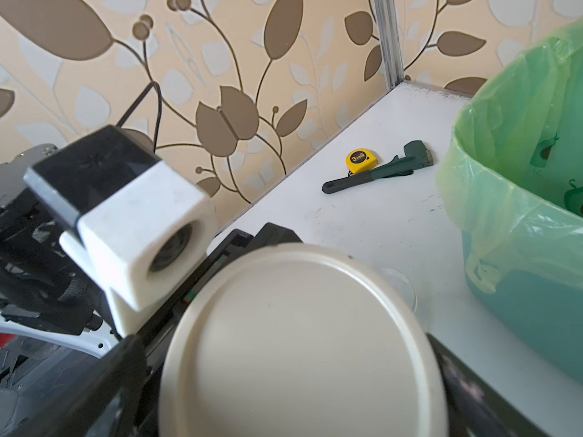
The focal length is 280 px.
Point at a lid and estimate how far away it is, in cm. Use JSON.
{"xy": [300, 379], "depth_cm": 8.6}
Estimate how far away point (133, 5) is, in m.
0.48
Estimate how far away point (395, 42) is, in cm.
71.9
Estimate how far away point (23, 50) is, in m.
0.45
